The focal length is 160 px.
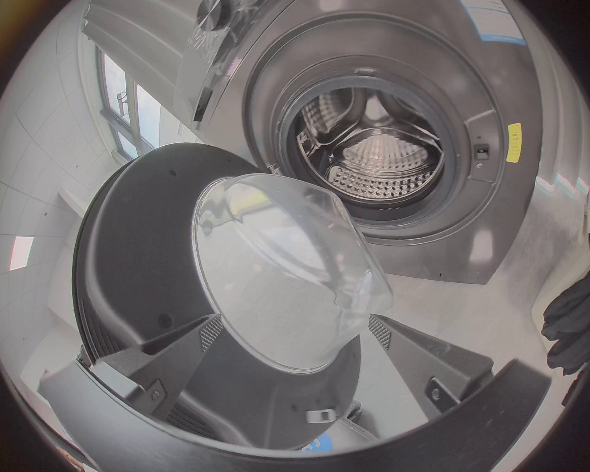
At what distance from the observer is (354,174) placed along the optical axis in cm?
53.6

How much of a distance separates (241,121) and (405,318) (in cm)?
69.8

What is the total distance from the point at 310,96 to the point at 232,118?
0.542ft

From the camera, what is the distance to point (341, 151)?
1.802ft

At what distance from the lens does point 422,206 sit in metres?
0.252

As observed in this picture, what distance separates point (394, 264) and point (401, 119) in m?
0.437

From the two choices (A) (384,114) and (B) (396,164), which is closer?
(A) (384,114)

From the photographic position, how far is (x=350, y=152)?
529mm

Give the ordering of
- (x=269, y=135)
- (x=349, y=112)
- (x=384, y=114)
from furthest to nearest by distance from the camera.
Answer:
(x=349, y=112)
(x=384, y=114)
(x=269, y=135)

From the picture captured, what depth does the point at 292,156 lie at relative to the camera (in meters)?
0.310

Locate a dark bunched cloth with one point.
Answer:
(568, 332)

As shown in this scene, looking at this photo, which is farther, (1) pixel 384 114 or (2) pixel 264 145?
(1) pixel 384 114

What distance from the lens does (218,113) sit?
0.250 metres

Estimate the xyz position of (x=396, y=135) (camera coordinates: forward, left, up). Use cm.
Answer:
(38.3, -30.5, 30.2)

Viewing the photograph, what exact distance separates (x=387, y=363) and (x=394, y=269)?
1.032 feet

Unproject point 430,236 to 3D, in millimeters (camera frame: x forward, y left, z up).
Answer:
(285, -294, -1)

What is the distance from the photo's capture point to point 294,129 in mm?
252

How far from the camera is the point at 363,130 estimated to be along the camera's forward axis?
1.400 feet
